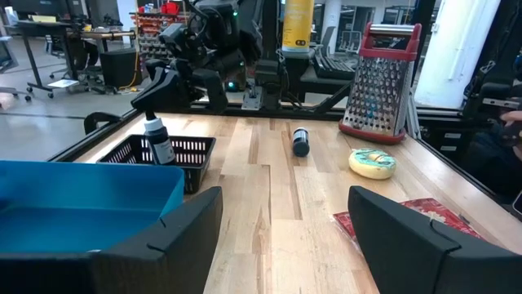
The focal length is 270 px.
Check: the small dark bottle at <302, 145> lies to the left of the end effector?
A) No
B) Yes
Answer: A
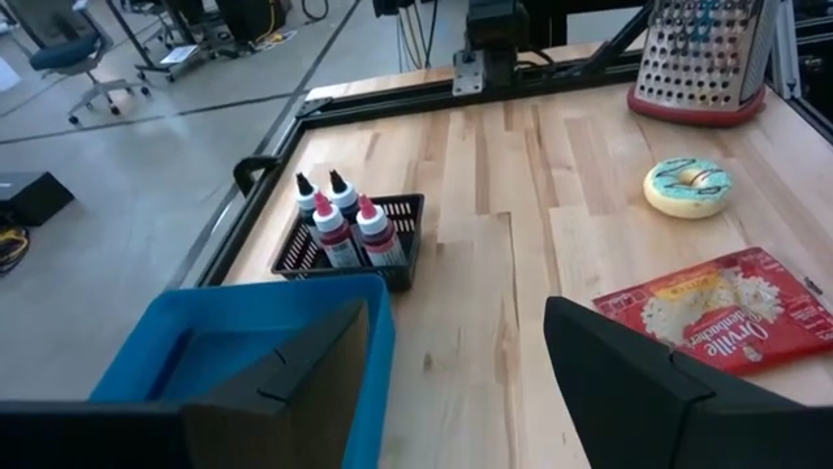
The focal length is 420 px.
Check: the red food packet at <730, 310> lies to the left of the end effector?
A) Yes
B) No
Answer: B
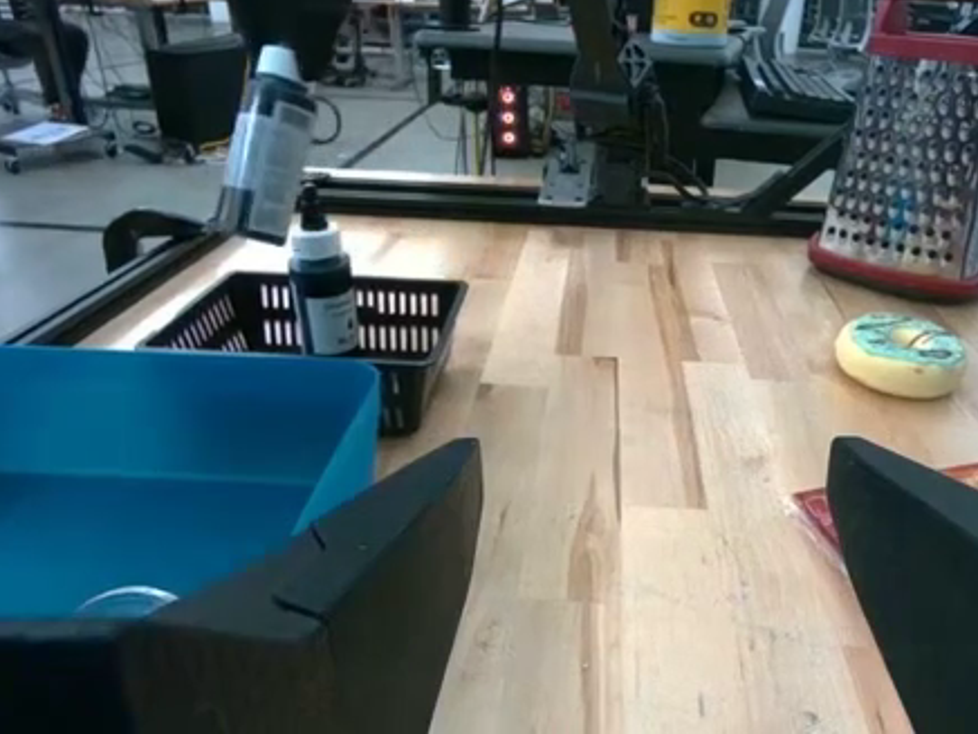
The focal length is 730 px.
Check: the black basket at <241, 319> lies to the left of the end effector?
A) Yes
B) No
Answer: A
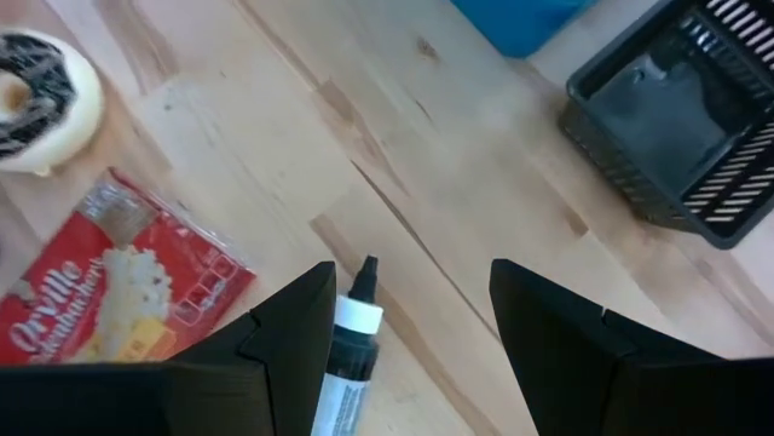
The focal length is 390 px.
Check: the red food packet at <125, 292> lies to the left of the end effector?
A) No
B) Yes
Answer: B
